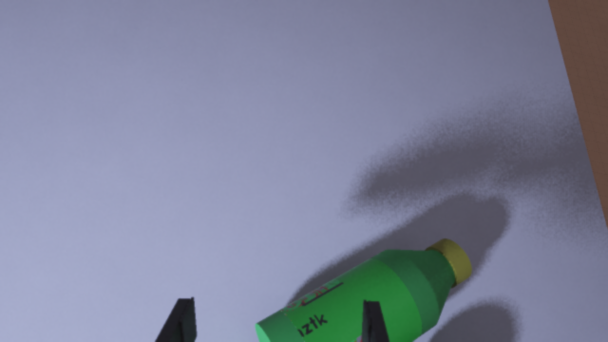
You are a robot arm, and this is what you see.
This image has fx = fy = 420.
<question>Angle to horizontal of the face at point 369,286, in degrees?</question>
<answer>25</answer>
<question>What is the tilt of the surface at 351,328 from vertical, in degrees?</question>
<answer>85</answer>
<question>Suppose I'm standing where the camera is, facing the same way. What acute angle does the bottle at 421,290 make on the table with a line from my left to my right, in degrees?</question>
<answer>30</answer>
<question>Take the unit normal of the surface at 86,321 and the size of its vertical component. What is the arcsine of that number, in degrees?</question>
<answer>90</answer>
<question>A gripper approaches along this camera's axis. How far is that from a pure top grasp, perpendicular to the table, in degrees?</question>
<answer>31</answer>
